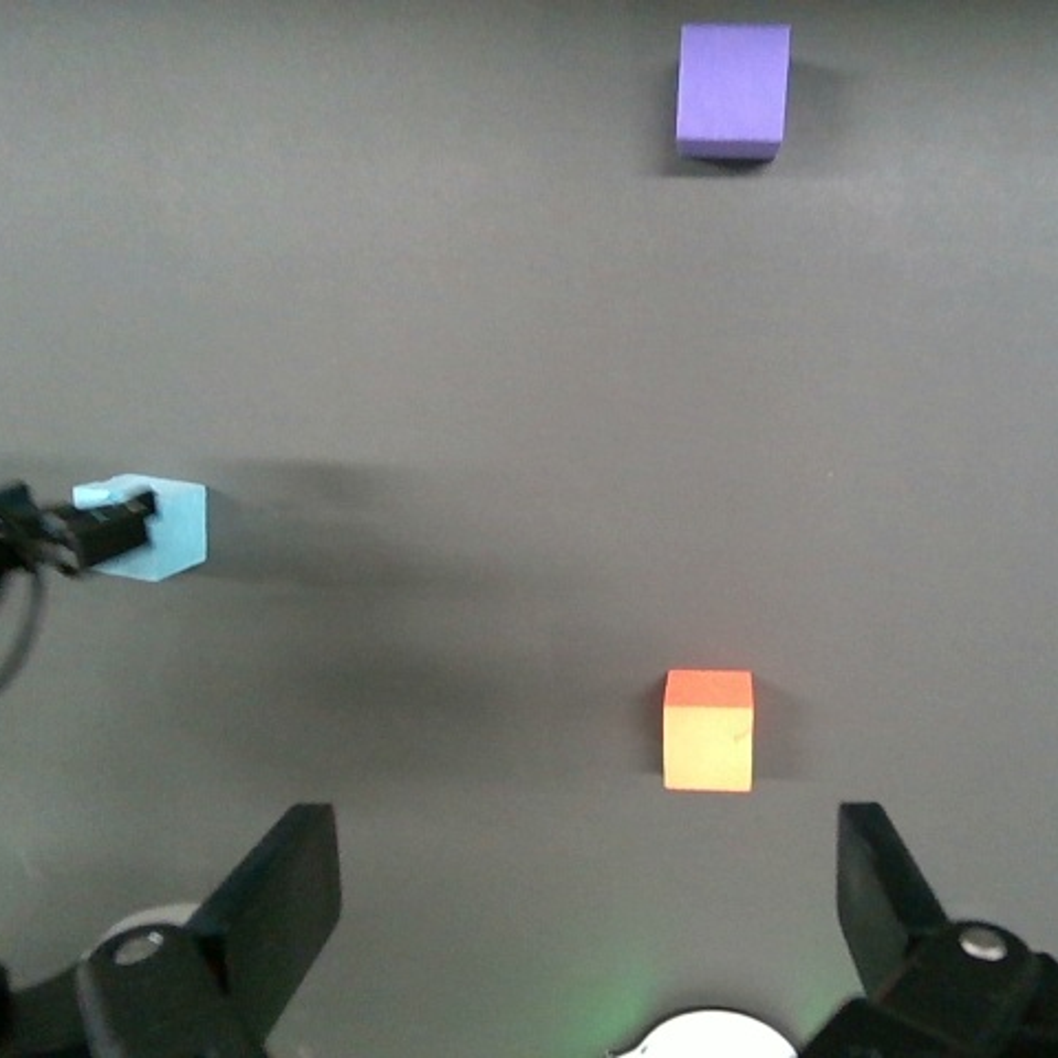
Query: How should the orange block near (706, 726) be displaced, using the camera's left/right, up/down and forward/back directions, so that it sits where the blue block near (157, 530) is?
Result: Left 0.378m, up 0.132m, forward 0.012m.
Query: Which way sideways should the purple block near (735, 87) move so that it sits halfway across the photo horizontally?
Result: Left.
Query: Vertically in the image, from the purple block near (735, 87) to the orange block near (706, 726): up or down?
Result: Down.
